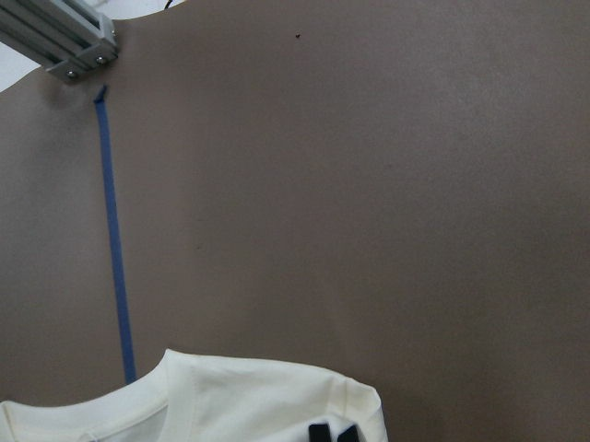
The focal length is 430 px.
Report the depth value at pixel 20,137. 40.4 centimetres
What's the depth of pixel 543,422 in this frame? 23.0 centimetres
How far away does pixel 281,92 sit from the point where this was shot? 32.0 centimetres
Guess how far pixel 492,266 is from the lens. 25.2 centimetres
Determine whether pixel 303,380 is positioned farther from the camera than pixel 161,328. Return a boolean. false
